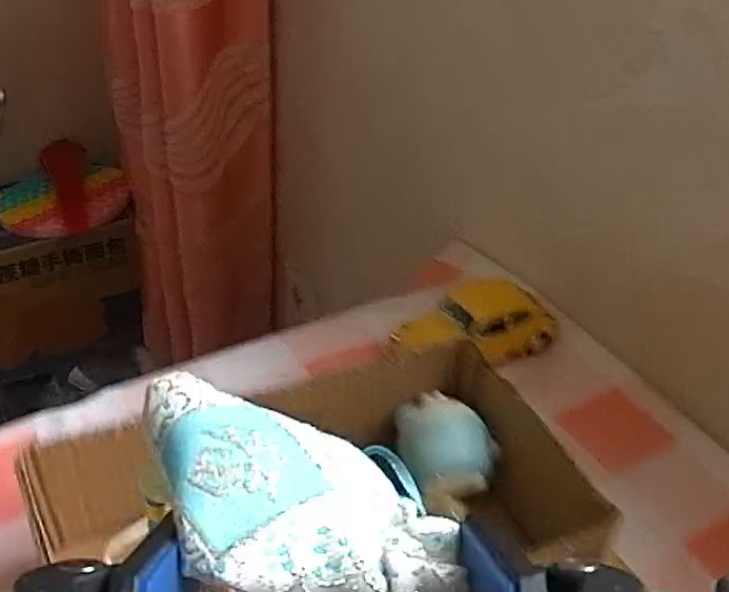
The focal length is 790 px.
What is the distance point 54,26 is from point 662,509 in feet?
3.430

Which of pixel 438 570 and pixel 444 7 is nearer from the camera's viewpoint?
pixel 438 570

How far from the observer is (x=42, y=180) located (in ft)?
3.532

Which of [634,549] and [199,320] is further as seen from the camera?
[199,320]

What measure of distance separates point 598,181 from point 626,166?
30 millimetres

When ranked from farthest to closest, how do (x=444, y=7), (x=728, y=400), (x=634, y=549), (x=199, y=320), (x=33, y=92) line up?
(x=33, y=92) > (x=199, y=320) > (x=444, y=7) > (x=728, y=400) > (x=634, y=549)

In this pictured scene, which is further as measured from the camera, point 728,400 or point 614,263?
point 614,263

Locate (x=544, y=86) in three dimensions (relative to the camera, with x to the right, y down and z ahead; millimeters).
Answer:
(123, -143, 514)

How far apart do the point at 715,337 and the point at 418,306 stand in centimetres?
21.0

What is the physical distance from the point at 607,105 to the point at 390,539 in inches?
15.81

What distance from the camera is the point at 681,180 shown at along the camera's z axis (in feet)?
1.427

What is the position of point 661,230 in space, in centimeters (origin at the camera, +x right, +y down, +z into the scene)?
(18.2, -4.2, 45.8)

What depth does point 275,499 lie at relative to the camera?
135 mm

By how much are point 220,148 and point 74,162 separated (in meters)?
0.371

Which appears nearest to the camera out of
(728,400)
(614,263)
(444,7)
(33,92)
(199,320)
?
(728,400)

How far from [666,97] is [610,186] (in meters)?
0.077

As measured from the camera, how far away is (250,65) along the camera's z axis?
834 mm

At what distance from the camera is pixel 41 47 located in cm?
106.1

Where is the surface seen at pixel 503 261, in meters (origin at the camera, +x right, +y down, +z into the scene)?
(0.108, -0.027, 0.604)

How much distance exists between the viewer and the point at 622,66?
0.449m

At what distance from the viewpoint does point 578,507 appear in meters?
0.333

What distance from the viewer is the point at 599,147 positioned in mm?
487

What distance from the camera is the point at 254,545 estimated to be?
0.421 ft
